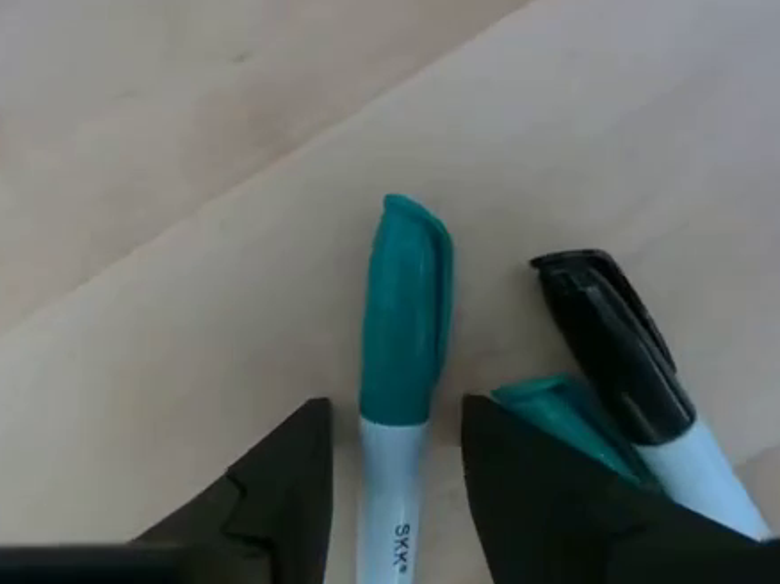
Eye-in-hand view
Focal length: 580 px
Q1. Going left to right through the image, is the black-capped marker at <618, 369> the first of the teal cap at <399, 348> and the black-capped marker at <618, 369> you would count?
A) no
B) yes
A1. A)

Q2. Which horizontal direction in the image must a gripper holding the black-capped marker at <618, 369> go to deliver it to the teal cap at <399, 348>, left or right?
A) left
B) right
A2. A)

